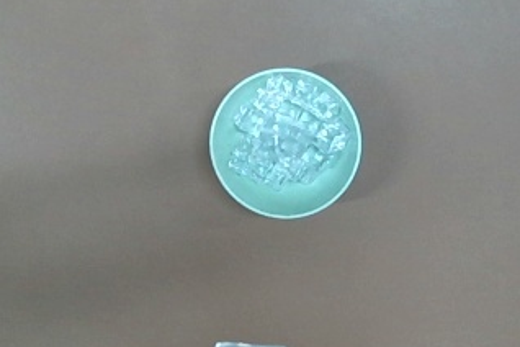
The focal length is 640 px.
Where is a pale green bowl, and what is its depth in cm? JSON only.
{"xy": [288, 144], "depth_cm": 59.3}
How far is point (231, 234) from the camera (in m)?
0.639
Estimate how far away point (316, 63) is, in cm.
60.0
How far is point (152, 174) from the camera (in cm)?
63.1
